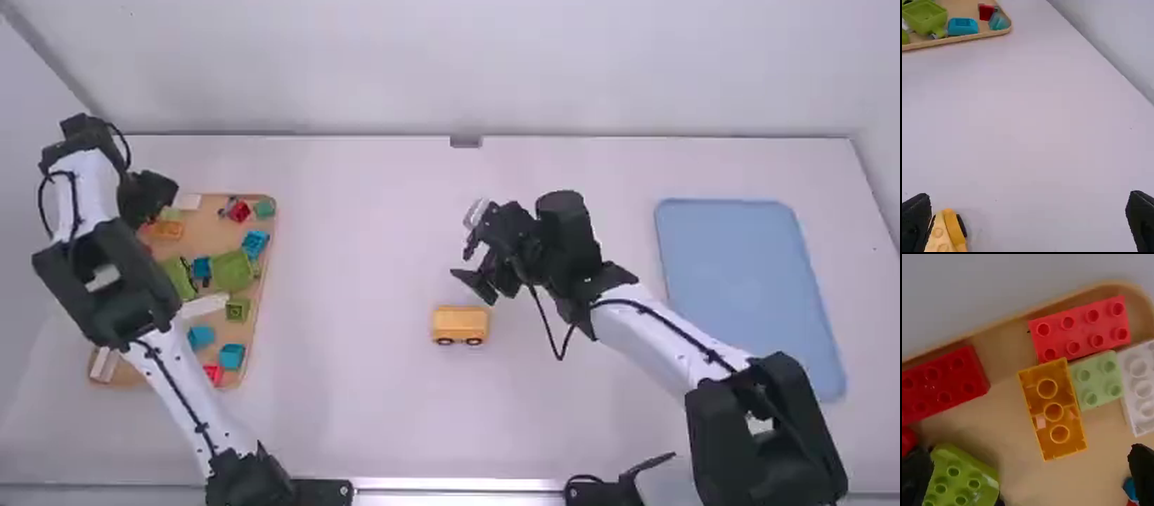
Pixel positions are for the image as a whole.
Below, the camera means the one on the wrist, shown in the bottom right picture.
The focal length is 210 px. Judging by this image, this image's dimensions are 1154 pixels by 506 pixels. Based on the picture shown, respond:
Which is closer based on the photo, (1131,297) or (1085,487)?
(1131,297)

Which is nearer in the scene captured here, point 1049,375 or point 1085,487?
point 1049,375

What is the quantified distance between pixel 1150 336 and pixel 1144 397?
0.143 feet

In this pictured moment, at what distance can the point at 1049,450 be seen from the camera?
0.14 metres

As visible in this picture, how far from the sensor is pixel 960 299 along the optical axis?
0.457 feet

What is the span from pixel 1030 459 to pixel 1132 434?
0.276ft

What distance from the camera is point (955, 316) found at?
14.1cm

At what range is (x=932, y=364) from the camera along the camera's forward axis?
12.7 centimetres

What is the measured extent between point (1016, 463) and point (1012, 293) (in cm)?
12.8

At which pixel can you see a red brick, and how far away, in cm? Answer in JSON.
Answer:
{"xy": [1083, 327], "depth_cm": 13.4}

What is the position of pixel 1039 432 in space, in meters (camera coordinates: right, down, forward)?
(0.007, 0.035, 0.135)

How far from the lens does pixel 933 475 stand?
0.445 ft

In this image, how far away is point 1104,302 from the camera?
13.3 cm

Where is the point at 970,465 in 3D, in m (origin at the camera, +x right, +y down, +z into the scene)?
(-0.040, 0.058, 0.139)

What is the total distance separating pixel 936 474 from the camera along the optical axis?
0.14 metres

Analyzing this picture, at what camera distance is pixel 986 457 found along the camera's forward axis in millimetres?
161

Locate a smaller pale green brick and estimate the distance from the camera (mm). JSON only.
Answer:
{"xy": [1097, 380], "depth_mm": 134}

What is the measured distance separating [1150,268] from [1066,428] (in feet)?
0.41

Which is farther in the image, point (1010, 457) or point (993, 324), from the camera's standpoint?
point (1010, 457)

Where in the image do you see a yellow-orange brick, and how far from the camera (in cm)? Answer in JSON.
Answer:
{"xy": [1053, 412], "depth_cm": 13.3}
